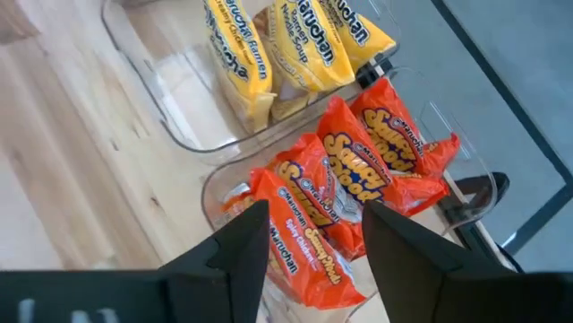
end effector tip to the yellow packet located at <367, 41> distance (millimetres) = 243
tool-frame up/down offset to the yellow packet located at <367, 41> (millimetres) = up 68
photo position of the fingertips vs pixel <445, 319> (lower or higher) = higher
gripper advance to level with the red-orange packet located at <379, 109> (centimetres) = 19
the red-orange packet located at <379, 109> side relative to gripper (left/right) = right
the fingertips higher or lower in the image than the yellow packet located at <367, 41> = lower
